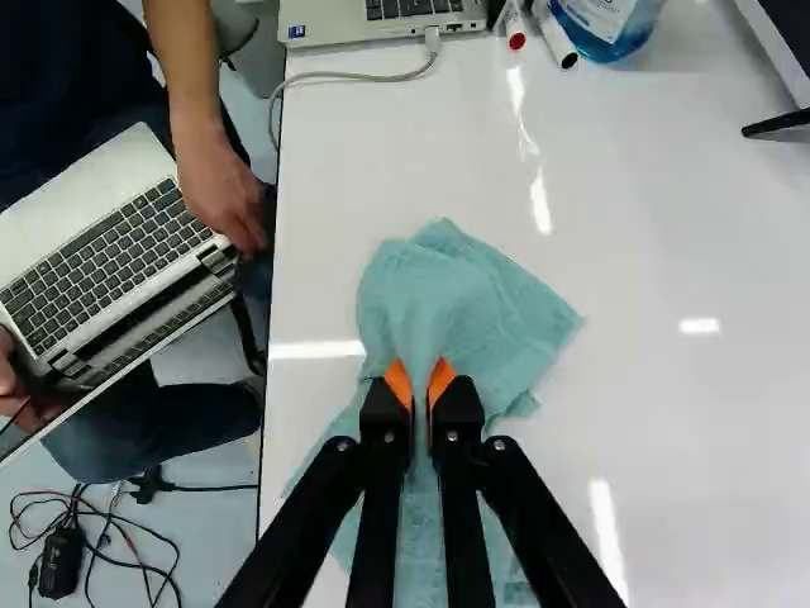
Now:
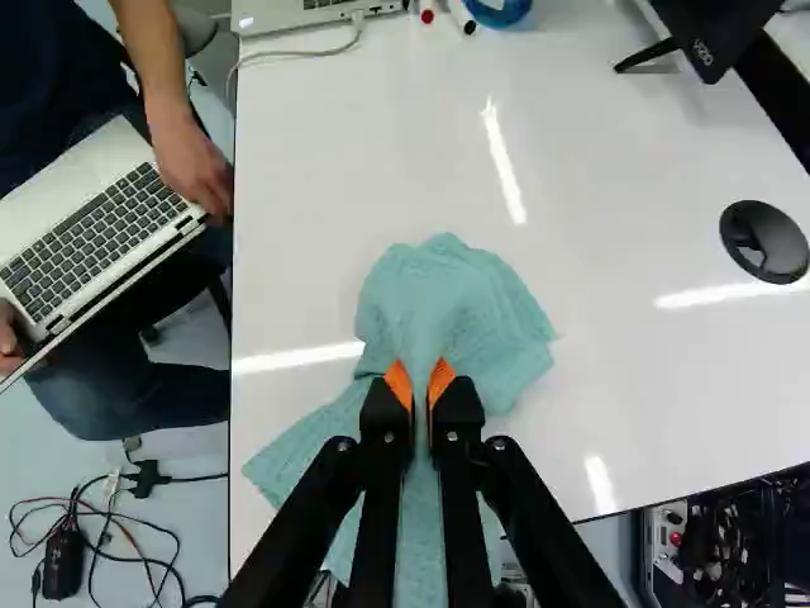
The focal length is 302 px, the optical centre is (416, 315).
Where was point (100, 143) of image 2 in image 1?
[117, 153]
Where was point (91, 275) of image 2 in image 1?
[101, 306]
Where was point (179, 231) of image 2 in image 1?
[201, 261]
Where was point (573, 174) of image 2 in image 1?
[696, 270]
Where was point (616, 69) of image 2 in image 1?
[744, 131]
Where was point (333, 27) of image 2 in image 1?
[401, 45]
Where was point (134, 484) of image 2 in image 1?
[137, 488]
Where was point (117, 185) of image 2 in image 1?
[134, 204]
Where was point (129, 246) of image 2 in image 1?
[145, 275]
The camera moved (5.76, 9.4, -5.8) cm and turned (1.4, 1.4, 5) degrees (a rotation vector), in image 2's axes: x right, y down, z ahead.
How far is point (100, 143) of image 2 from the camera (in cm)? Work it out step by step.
Match in image 1: (117, 153)
Lens distortion: too large to triangulate
Estimated depth ≈ 46.4 cm
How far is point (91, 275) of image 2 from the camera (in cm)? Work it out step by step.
Match in image 1: (101, 306)
Lens distortion: too large to triangulate
Estimated depth ≈ 43.8 cm
